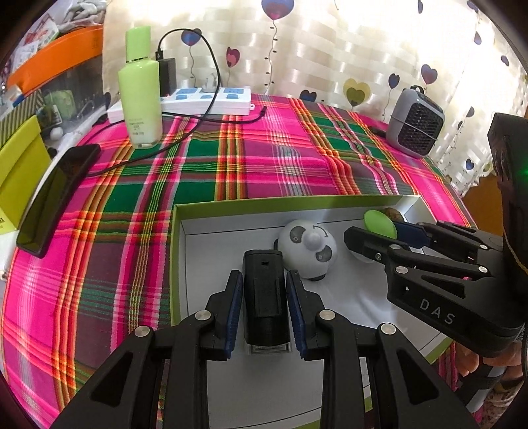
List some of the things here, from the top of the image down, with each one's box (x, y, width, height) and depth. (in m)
- light green bottle: [118, 26, 44, 123]; 0.140 m
- black power adapter: [156, 50, 21, 47]; 0.215 m
- small gray fan heater: [386, 86, 59, 72]; 0.259 m
- white power strip: [107, 88, 148, 35]; 0.252 m
- white green-rimmed box: [170, 195, 281, 234]; 0.148 m
- panda figurine: [274, 219, 63, 62]; 0.135 m

